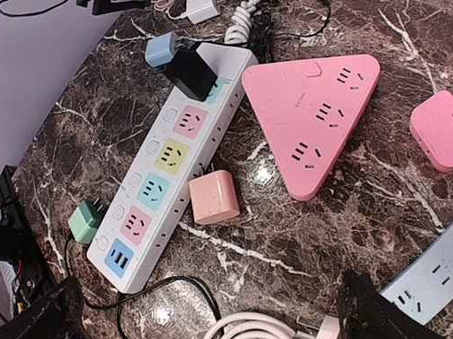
Operator: If someone wrongly assumed the power strip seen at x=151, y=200 and the pink charger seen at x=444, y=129 were equally far from the camera, would they overestimate or underestimate how big the power strip is compared with the pink charger?
Robot: Underestimate.
Operator: Quick one, camera's view: which side of the pink charger is farther from the gripper, left or right?
Robot: Right.
Operator: If the photo were rotated 90 degrees clockwise, which would be further left: the pink adapter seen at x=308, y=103 or the power strip?
Robot: The power strip.
Operator: Splitting the image with a vertical line between the power strip and the pink adapter, is the power strip in the right or left part?
Robot: Left.
Operator: Which would a vertical shutter slit moving right-to-left across the frame expose first, the power strip or the pink adapter?
Robot: The pink adapter.
Operator: If the robot shifts sideways to the camera's left, does it go toward or away from the pink charger?
Robot: Away from.
